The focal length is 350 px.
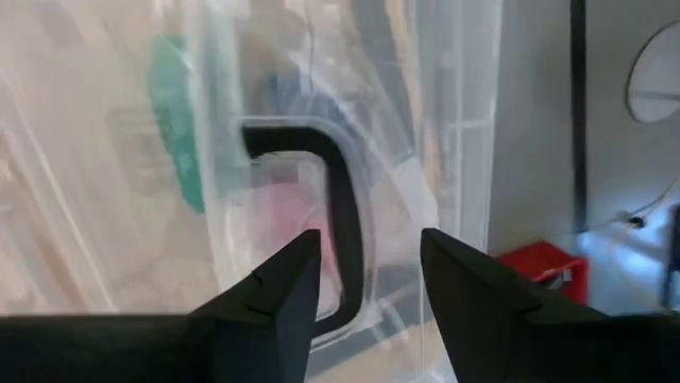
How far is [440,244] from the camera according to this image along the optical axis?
3.68 inches

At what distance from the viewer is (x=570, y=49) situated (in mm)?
1381

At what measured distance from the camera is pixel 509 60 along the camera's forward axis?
1.316 meters

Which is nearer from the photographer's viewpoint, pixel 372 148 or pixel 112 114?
pixel 112 114

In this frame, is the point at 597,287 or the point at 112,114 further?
the point at 597,287

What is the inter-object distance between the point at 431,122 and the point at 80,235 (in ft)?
1.045

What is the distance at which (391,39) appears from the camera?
0.967 ft

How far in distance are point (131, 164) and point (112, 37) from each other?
0.090 m

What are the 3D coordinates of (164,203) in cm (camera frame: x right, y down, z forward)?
(-14.4, 1.1, 28.3)

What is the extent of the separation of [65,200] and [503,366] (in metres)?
0.309

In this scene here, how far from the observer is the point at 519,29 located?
50.36 inches

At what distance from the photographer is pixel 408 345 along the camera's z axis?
1.406 feet

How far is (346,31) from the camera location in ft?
0.921

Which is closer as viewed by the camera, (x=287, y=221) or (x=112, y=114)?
(x=112, y=114)

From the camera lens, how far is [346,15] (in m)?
0.277

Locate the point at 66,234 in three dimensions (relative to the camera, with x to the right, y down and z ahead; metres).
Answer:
(-0.214, 0.035, 0.268)

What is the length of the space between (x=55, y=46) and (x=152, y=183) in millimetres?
109

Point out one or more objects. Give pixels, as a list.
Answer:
- black handle [342,202]
